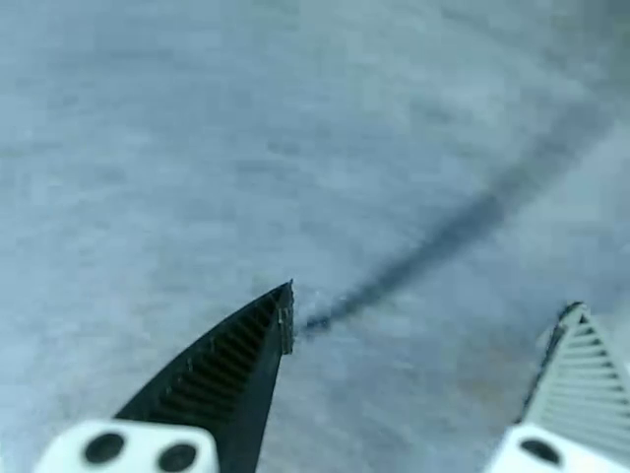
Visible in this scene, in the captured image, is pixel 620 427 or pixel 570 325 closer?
pixel 620 427

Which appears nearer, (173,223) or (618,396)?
(618,396)

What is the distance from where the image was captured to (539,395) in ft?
0.280

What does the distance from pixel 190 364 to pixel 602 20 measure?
0.132 metres

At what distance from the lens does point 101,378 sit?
0.179 meters

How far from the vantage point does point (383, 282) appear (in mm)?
141

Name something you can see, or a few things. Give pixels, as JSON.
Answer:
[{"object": "black cord", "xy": [443, 236]}]

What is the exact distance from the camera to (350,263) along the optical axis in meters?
0.142

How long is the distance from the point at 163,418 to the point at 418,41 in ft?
0.371

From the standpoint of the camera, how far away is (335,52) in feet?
0.428

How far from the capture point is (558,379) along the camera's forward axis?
89 mm

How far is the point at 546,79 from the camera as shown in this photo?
0.393 feet

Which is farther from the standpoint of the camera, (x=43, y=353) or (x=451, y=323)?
(x=43, y=353)

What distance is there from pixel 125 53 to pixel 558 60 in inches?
5.17

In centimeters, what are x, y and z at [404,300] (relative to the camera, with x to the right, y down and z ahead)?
(2.8, 1.9, 14.0)

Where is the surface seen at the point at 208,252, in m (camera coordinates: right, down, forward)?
(-0.037, 0.005, 0.156)

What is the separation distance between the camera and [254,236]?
0.149m

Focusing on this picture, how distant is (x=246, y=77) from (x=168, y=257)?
0.225ft
